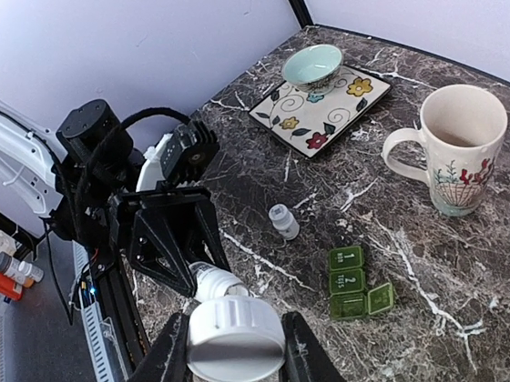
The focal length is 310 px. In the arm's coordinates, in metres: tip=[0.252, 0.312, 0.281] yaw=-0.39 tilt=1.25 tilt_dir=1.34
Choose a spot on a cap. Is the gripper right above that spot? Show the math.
Cap: pixel (236, 339)
Spot straight below the gripper: (235, 326)
Gap right in the image ≈ 0.009 m
Gap up in the image ≈ -0.009 m
Image right, in the arm's axes = (cos(yaw), sin(yaw)) = (cos(-0.39), sin(-0.39)) = (0.925, -0.380)
Image up, in the arm's axes = (-sin(yaw), cos(yaw)) = (0.380, 0.925)
Move = gap right × image right + gap up × image up = 0.009 × (0.925, -0.380) + (-0.009) × (0.380, 0.925) = (0.005, -0.012) m
New position = tip + move = (0.252, 0.312) + (0.005, -0.012) = (0.257, 0.300) m
Length of the move = √(0.005² + (-0.012)²) = 0.013 m
Lined up (within 0.02 m)? 0.013 < 0.02, so yes
